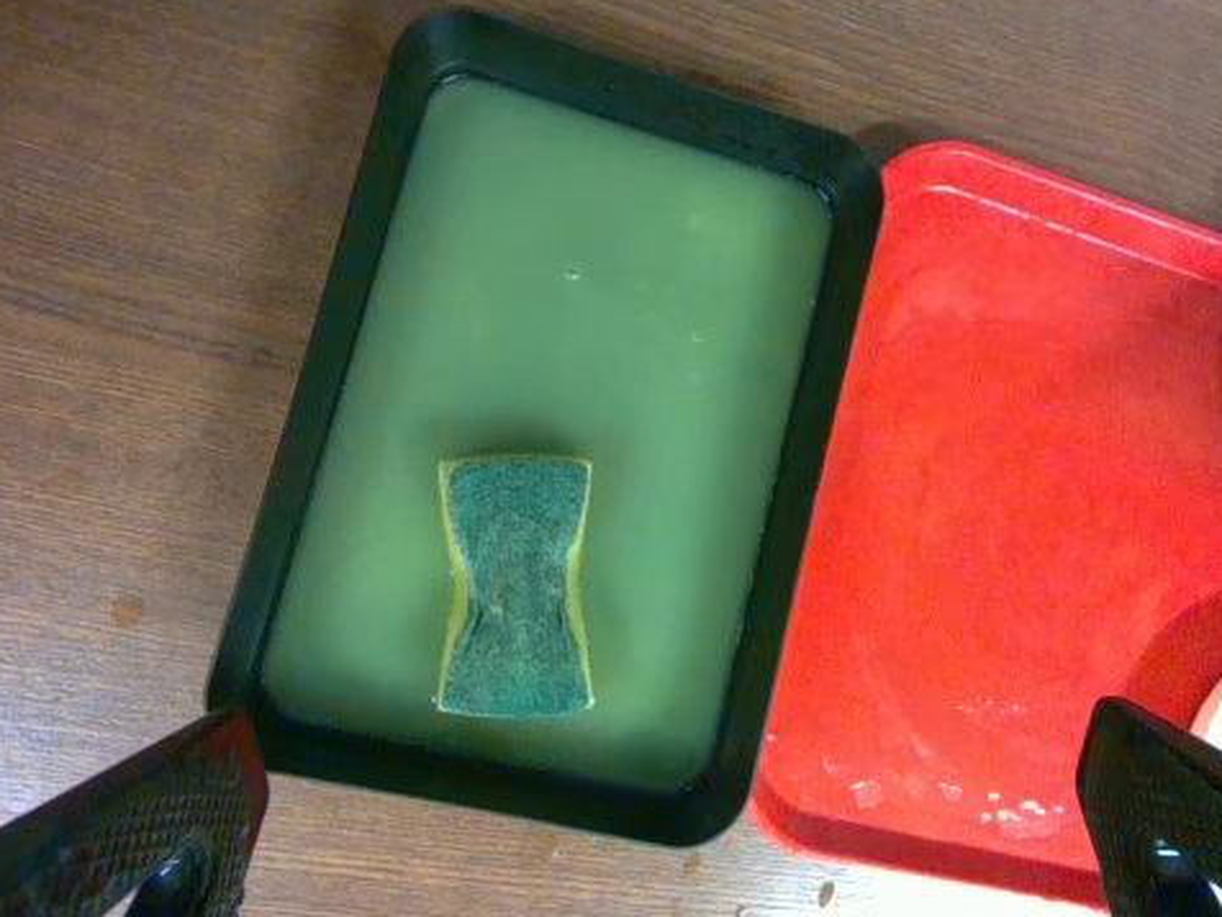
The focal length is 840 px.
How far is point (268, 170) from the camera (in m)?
0.318
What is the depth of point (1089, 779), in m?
0.094
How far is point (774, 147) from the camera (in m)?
0.336
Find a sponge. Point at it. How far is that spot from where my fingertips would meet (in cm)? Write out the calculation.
Where the fingertips would meet: at (670, 751), depth ≈ 9.5 cm
Sponge: at (512, 494), depth ≈ 29.7 cm
Ahead = object depth − fingertip depth = 29.7 − 9.5 = 20.2 cm
Right of the fingertips ≈ -5.8 cm
Down from the fingertips ≈ -2.0 cm
Straight-line distance = √(ahead² + right² + down²) = √(20.2² + (-5.8)² + (-2.0)²) = 21.1 cm
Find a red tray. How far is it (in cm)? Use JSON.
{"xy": [1053, 561], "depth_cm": 36.4}
